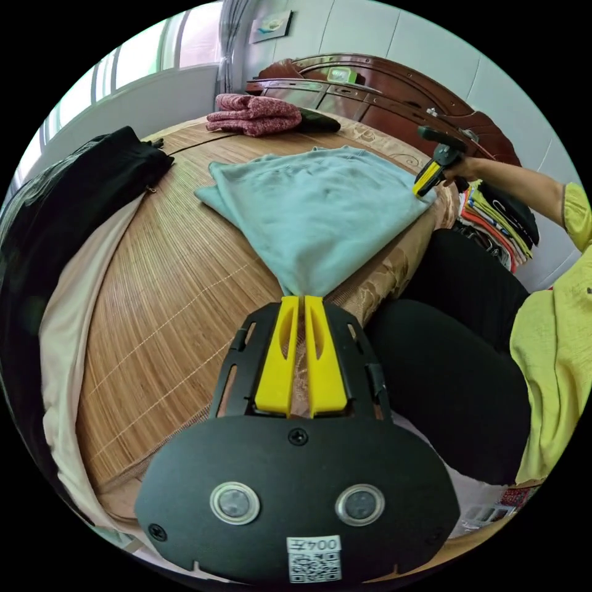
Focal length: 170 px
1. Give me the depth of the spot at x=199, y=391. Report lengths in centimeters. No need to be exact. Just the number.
14
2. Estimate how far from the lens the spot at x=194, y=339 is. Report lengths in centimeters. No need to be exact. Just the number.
16
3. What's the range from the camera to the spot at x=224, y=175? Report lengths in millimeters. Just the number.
263
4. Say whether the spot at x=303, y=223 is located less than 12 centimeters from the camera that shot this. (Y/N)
N
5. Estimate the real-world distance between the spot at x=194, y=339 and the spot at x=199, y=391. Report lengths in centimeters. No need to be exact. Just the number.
5
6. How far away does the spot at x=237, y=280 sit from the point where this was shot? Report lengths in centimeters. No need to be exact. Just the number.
20
